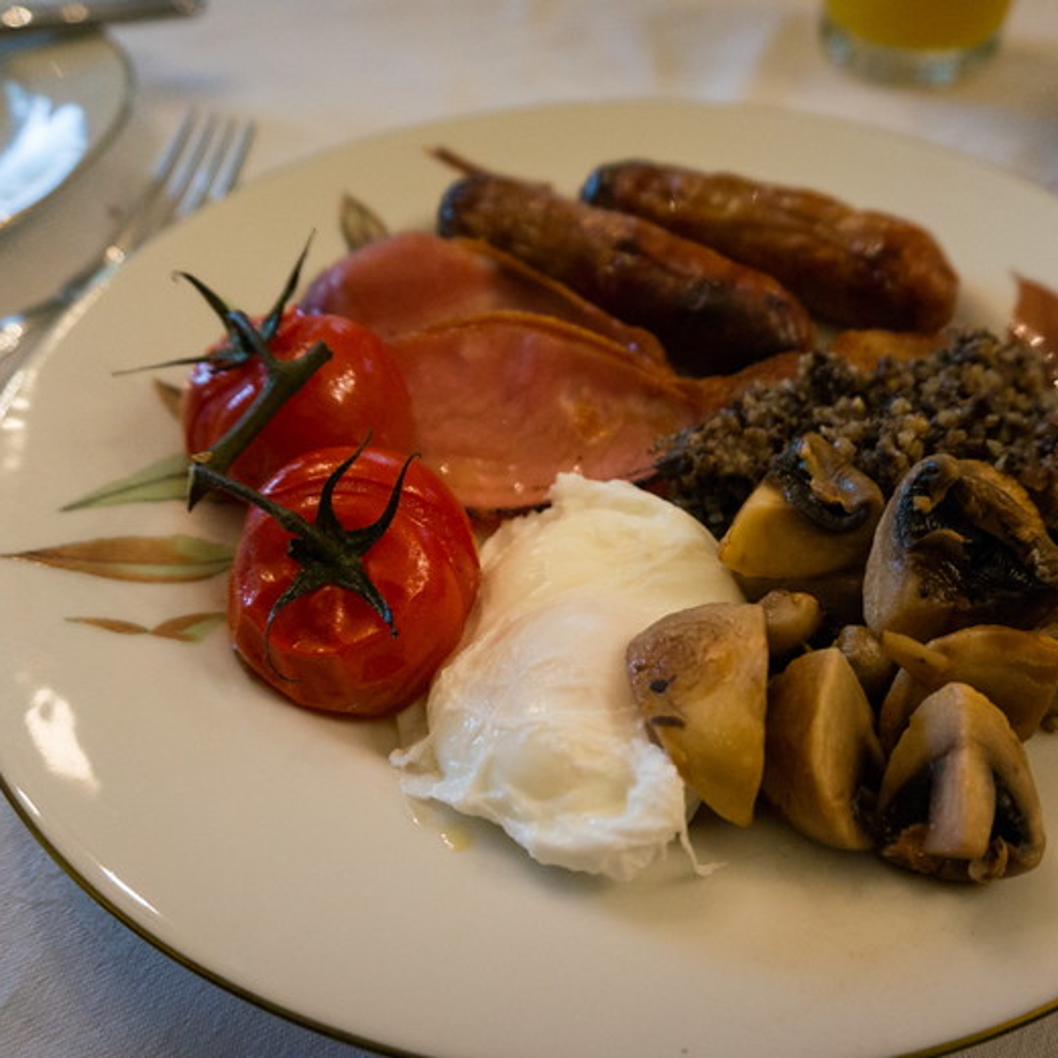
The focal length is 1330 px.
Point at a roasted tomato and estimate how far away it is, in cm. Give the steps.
Location: (350, 578)
Endpoints: (334, 711), (367, 448)
Size in the image = √((367 - 334)² + (711 - 448)²) = 265 px
Actual size ≈ 4.8 cm
Distance = focal length × actual size / size in the image = 1330 × 4.8 / 265 = 24.1 cm
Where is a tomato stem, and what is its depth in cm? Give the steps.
Location: (273, 365)
Endpoints: (194, 505), (306, 241)
Size in the image = √((306 - 194)² + (505 - 241)²) = 287 px
Actual size ≈ 5.6 cm
Distance = focal length × actual size / size in the image = 1330 × 5.6 / 287 = 26.0 cm
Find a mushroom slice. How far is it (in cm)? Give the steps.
Location: (707, 698)
Endpoints: (690, 609), (733, 823)
Size in the image = √((733 - 690)² + (823 - 609)²) = 218 px
Actual size ≈ 3.6 cm
Distance = focal length × actual size / size in the image = 1330 × 3.6 / 218 = 22.0 cm
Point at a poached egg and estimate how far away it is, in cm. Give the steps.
Location: (568, 682)
Endpoints: (527, 849), (613, 483)
Size in the image = √((613 - 527)² + (849 - 483)²) = 376 px
Actual size ≈ 6.7 cm
Distance = focal length × actual size / size in the image = 1330 × 6.7 / 376 = 23.7 cm
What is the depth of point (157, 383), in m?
0.300
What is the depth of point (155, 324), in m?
0.308
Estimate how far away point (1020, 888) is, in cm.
21.2
